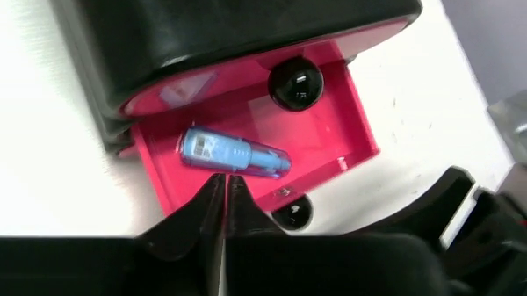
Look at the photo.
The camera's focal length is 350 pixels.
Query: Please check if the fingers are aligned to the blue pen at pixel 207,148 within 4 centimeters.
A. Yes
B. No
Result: B.
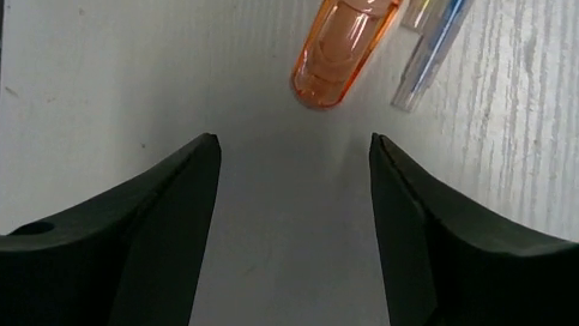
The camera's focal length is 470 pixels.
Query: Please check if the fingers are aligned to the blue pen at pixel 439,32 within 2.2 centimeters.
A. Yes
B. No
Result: B.
